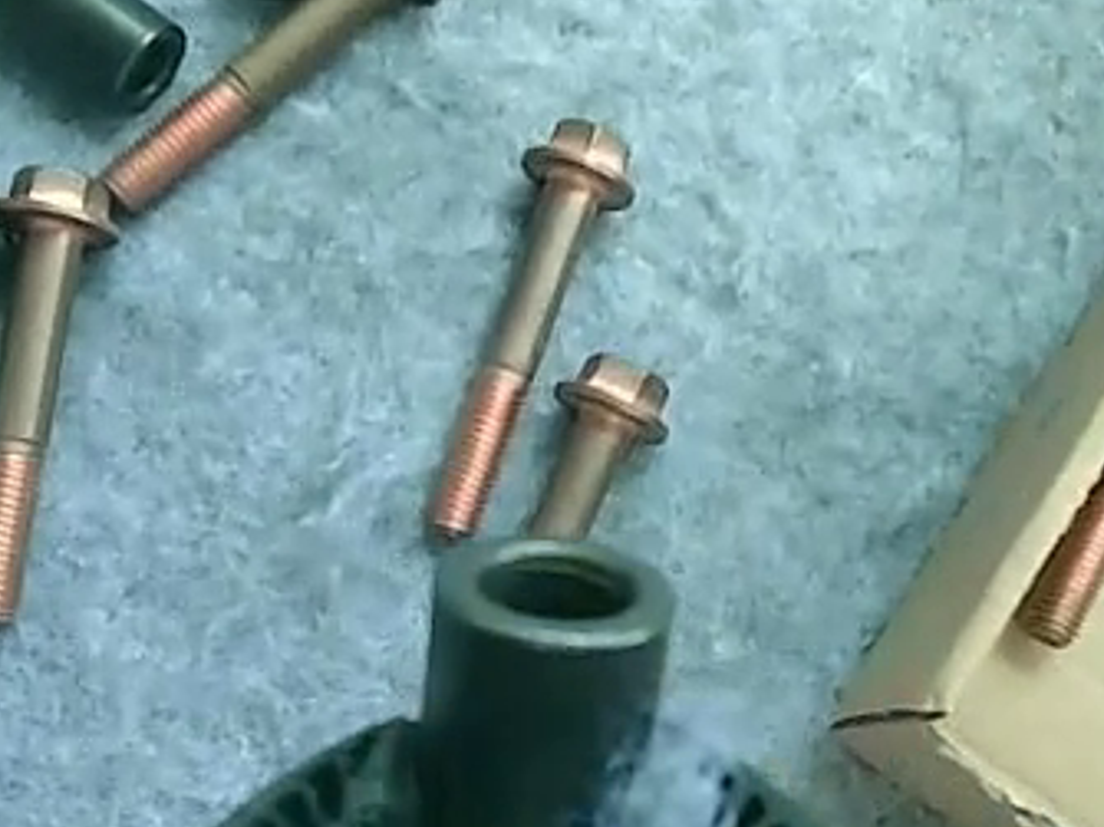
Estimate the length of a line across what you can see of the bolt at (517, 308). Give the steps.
True size ~ 7.0 cm
Edge pixels: (428, 500), (602, 126)
Size in pixels = sqrt((602 - 428)**2 + (500 - 126)**2) = 412 px
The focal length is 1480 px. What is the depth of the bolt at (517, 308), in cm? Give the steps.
Distance = focal length * true size / size in pixels = 1480 * 7.0 / 412 = 25.1 cm
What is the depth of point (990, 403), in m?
0.27
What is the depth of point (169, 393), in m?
0.25
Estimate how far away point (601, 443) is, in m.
0.25
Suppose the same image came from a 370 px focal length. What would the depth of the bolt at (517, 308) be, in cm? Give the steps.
Distance = focal length * true size / size in pixels = 370 * 7.0 / 412 = 6.3 cm
